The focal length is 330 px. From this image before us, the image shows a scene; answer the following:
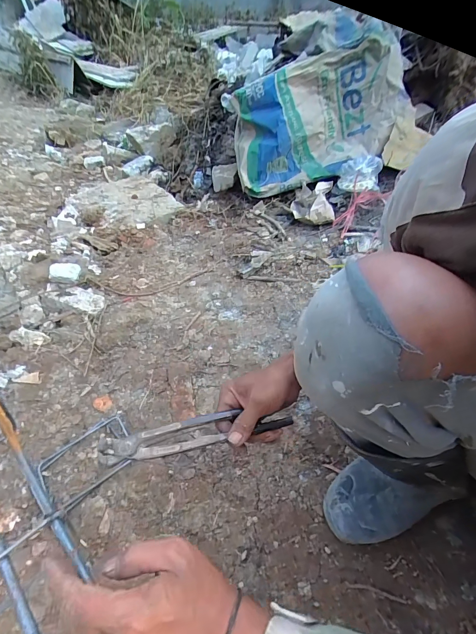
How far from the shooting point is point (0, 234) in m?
1.058

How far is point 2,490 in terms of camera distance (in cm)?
53.4

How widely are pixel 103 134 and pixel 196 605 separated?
2.150 m

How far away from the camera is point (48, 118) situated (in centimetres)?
198.3

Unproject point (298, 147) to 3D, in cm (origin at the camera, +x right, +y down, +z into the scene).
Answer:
(21.1, -58.8, 115.9)

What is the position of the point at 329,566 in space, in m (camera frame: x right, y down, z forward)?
(0.131, 0.355, 0.476)

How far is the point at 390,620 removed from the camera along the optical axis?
437 mm

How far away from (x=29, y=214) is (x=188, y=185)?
603 millimetres

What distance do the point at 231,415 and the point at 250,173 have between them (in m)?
0.976

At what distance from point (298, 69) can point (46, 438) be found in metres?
1.324

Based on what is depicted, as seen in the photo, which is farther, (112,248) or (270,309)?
(112,248)

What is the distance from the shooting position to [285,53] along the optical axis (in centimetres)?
166.0

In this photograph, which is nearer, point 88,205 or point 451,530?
point 451,530

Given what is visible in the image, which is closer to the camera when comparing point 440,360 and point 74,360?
point 440,360

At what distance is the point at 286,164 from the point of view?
1.172 meters

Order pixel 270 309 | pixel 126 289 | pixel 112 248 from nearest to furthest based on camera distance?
pixel 270 309, pixel 126 289, pixel 112 248

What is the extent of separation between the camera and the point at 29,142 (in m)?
1.652

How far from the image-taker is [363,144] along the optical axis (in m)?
1.135

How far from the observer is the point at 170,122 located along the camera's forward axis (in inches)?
71.24

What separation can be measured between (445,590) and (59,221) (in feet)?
4.418

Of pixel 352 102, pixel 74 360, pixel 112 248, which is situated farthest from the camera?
pixel 352 102

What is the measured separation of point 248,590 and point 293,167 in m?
1.174

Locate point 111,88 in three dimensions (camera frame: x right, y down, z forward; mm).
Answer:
(-871, -1578, 2304)
